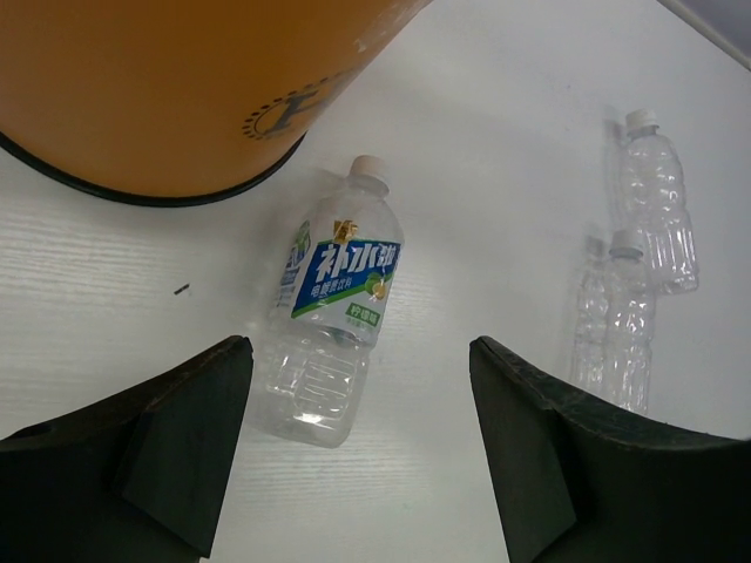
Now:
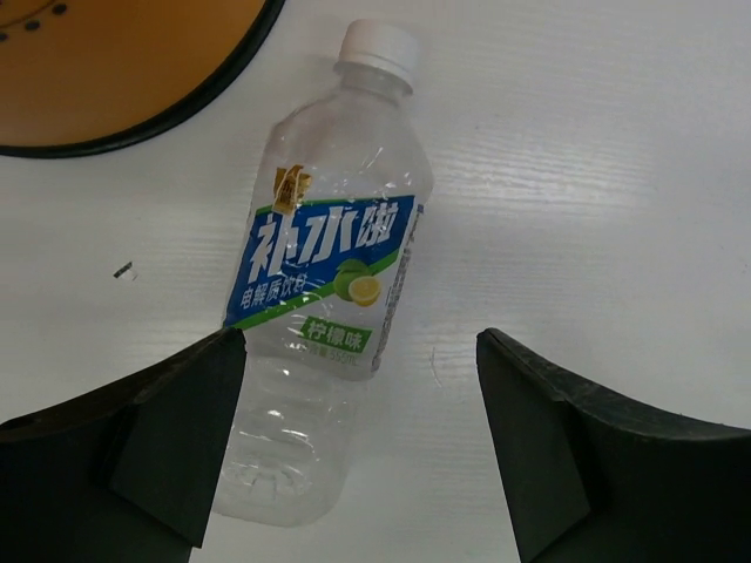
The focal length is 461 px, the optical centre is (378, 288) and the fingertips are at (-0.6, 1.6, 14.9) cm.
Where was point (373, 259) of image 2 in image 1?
[384, 274]
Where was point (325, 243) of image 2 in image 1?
[362, 262]
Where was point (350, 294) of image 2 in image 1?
[373, 292]
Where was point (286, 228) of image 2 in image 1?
[342, 251]
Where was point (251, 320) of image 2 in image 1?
[318, 304]
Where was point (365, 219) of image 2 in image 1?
[382, 252]
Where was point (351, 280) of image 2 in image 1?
[374, 284]
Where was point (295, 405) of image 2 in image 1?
[340, 359]
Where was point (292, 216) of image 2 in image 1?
[346, 246]
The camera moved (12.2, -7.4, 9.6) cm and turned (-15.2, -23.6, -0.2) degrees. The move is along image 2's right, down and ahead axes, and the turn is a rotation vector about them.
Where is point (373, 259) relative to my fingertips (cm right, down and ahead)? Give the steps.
Match in image 1: (384, 274)
Lens distortion: small
Without the rotation = (384, 274) rotated by (15.2, 23.6, 0.2) degrees = (594, 138)
Parallax in x = 594 − 373 = 221 px
Pixels from centre = 594 − 378 = 216 px
Depth = (focal length × move right − pixels from centre × move ahead) / parallax = (461 × 12.2 − 216 × 9.6) / 221 = (5624.2 − 2073.6) / 221 = 3550.6 / 221 = 16.1 cm
Right of the camera = (x − centre x) × depth / focal length = (373 − 378) × 16.1 / 461 = -0.2 cm
Down from the camera = (y − centre y) × depth / focal length = (259 − 288) × 16.1 / 461 = -1.0 cm
Offset = (right, down, depth) − fingertips = (-0.2, -1.0, 16.1) − (-0.6, 1.6, 14.9) = (0.4, -2.6, 1.2) cm
If I closed now, would that point be between the fingertips? no
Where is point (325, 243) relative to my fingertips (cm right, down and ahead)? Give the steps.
Match in image 1: (362, 262)
Lens distortion: small
Without the rotation = (362, 262) rotated by (15.2, 23.6, 0.2) degrees = (567, 126)
Parallax in x = 567 − 325 = 242 px
Pixels from centre = 567 − 378 = 189 px
Depth = (focal length × move right − pixels from centre × move ahead) / parallax = (461 × 12.2 − 189 × 9.6) / 242 = (5624.2 − 1814.4) / 242 = 3809.8 / 242 = 15.7 cm
Right of the camera = (x − centre x) × depth / focal length = (325 − 378) × 15.7 / 461 = -1.8 cm
Down from the camera = (y − centre y) × depth / focal length = (243 − 288) × 15.7 / 461 = -1.5 cm
Offset = (right, down, depth) − fingertips = (-1.8, -1.5, 15.7) − (-0.6, 1.6, 14.9) = (-1.2, -3.1, 0.8) cm
If I closed now, would that point be between the fingertips? no
